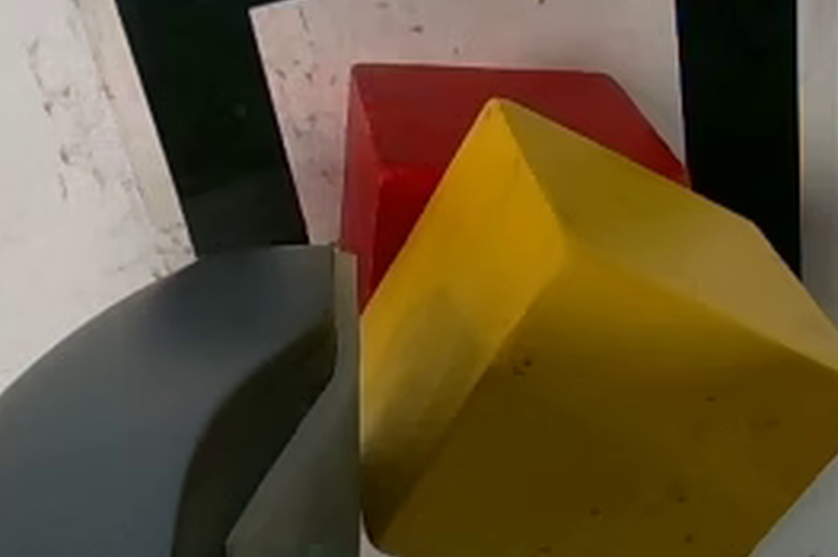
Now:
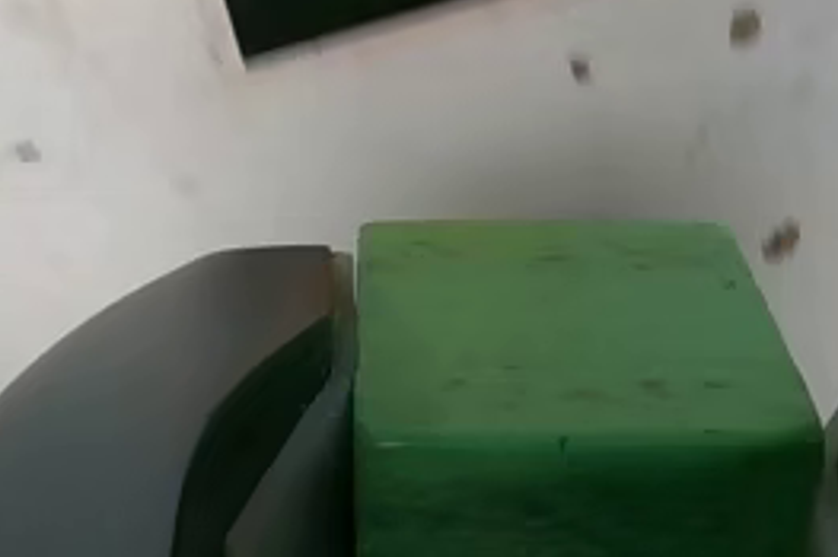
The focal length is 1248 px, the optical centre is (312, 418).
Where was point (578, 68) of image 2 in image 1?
hidden
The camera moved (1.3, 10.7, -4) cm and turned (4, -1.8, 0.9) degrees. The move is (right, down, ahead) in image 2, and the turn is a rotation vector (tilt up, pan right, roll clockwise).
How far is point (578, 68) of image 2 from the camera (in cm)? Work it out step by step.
Same point in image 1: hidden, so can't triangulate
Depth ≈ 27.9 cm
